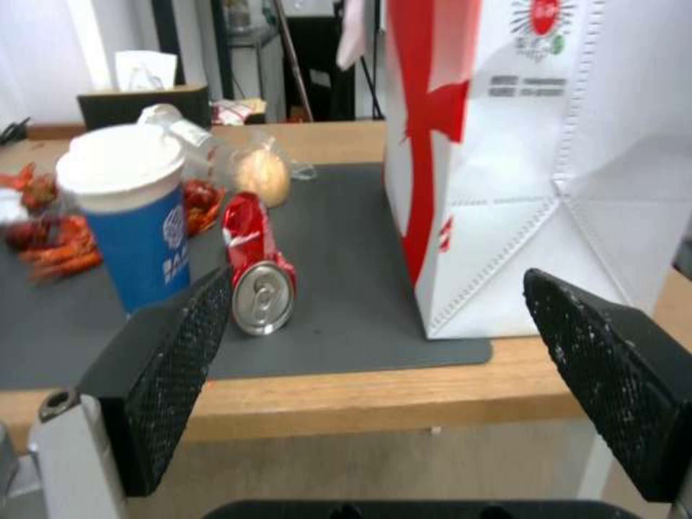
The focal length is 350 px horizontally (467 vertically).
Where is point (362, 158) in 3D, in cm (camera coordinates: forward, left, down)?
(65.0, -2.8, -14.0)

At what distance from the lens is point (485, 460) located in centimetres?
110.5

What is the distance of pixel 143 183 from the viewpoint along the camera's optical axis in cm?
25.9

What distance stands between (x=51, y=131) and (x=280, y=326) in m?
0.795

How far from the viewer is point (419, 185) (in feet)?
0.992

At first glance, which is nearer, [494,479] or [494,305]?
[494,305]

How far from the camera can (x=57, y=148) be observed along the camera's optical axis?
723 millimetres

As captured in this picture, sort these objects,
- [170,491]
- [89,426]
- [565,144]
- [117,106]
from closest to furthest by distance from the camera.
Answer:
[89,426] < [565,144] < [117,106] < [170,491]

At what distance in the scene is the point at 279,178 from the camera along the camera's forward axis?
0.493m

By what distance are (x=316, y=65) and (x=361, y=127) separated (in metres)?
1.989

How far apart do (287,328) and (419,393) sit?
12.6cm

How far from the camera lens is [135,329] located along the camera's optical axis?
87 millimetres

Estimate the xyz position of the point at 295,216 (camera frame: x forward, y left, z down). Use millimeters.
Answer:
(477, 70, -43)

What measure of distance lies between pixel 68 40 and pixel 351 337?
804 mm

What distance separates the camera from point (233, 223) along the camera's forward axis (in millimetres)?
379

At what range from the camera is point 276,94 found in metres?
2.340

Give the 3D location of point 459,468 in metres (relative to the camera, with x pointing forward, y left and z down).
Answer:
(1.090, -0.352, 0.492)

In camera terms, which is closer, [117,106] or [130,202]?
[130,202]

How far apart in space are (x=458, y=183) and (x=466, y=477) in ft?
3.370

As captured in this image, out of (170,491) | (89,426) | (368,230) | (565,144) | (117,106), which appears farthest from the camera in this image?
(170,491)

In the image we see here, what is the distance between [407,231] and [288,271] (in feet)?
0.392

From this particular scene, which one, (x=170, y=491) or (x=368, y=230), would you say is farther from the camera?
(x=170, y=491)

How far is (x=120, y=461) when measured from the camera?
2.94 inches
